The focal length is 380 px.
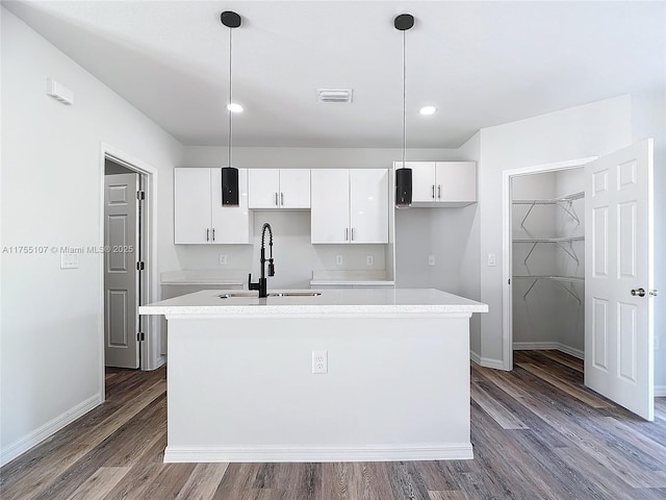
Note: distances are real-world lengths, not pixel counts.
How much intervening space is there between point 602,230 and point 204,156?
163 inches

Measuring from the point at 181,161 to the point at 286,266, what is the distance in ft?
5.72

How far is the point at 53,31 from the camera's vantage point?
2252 mm

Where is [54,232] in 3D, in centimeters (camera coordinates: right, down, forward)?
(-180, -11, 243)

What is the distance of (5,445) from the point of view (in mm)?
2072

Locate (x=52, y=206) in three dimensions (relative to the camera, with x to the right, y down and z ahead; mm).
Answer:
(-1795, -276, 2414)

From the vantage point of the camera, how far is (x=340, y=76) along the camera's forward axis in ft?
9.12

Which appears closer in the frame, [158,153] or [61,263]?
[61,263]

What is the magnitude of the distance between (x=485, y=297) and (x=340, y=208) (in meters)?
1.79

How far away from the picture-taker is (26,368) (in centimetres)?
221

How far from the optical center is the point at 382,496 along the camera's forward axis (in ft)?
5.89

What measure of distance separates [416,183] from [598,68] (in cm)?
181

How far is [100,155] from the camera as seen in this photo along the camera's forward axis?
292 centimetres

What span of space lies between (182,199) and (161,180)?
13.0 inches

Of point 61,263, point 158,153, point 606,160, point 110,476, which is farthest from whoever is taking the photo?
point 158,153

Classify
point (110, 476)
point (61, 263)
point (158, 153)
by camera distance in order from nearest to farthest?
1. point (110, 476)
2. point (61, 263)
3. point (158, 153)

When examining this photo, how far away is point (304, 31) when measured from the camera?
2.23 meters

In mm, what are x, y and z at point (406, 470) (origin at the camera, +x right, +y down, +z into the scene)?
(391, 1173, 2010)

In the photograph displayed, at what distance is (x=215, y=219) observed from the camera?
4230 millimetres

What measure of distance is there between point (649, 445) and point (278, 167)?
4.07m

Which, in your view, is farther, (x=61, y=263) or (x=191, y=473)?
(x=61, y=263)

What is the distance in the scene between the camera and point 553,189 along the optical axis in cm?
454
